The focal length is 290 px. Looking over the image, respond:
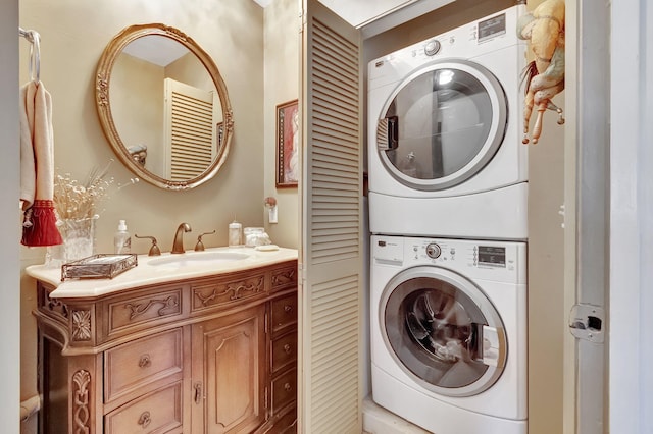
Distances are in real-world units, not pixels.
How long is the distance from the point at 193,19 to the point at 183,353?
1839 millimetres

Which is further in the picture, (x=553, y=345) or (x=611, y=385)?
(x=553, y=345)

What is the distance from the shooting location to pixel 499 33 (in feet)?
3.71

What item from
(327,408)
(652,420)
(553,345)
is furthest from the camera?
(327,408)

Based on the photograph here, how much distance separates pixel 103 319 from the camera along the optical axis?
0.92 metres

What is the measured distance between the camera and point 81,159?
1.35m

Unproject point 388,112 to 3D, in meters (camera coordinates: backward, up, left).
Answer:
(-1.45, 0.52, -0.31)

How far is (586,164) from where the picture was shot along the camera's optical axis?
52cm

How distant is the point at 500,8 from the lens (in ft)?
4.93

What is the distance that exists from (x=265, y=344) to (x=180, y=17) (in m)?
1.88

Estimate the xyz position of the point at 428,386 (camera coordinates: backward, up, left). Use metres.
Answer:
(-1.32, -0.76, -0.46)

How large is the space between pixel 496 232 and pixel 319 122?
2.78 ft

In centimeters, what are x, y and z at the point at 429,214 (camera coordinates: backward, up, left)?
(-132, 1, -46)

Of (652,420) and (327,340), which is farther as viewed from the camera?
(327,340)

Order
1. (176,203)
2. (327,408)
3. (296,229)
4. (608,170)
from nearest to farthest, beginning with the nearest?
(608,170)
(327,408)
(176,203)
(296,229)

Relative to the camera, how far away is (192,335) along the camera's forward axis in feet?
3.67

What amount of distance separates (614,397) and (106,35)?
6.91 ft

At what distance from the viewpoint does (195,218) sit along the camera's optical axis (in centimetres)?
177

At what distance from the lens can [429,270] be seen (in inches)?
51.0

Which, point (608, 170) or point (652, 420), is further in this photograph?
point (608, 170)

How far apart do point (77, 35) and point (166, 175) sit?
0.71 m

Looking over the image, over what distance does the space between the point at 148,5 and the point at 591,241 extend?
2130 mm

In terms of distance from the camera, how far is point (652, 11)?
35 centimetres
